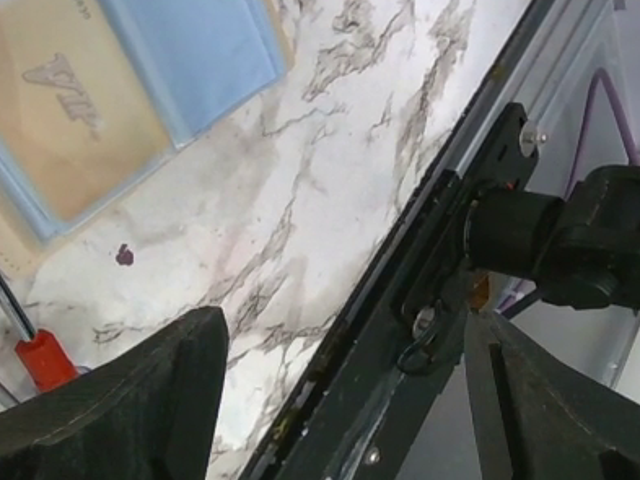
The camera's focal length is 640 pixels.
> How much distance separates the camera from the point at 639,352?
94.4cm
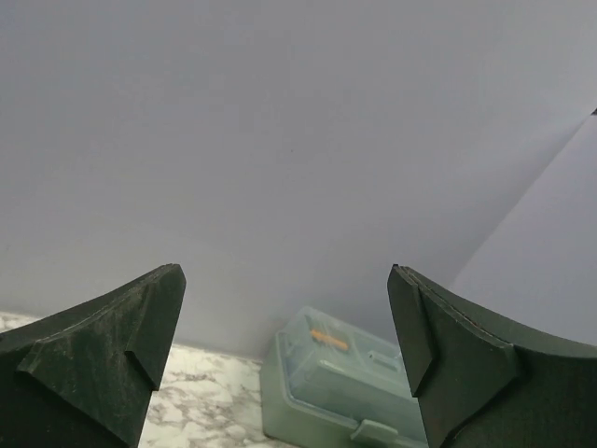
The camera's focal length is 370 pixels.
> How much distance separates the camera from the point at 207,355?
82.7cm
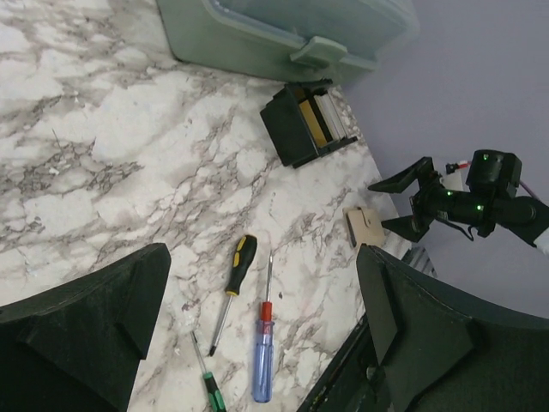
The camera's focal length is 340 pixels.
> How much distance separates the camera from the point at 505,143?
66.1cm
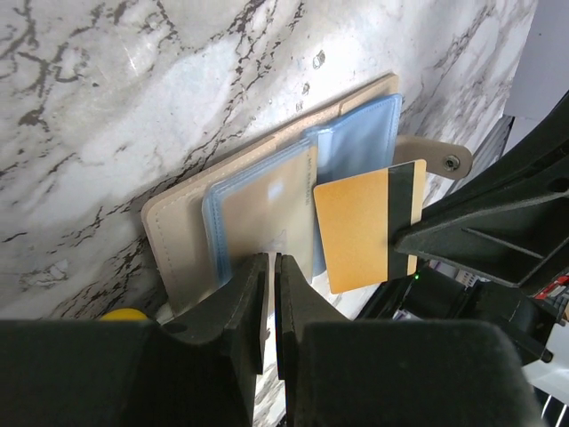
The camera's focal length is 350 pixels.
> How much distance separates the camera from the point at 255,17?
11.0cm
